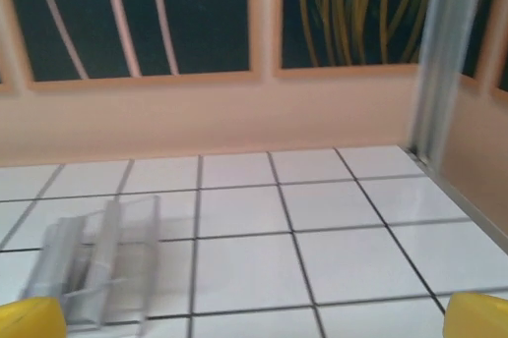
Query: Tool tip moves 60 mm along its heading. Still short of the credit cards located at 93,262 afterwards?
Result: yes
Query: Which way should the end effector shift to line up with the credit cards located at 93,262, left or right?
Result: Left!
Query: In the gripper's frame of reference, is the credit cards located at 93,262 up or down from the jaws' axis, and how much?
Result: 105 mm down
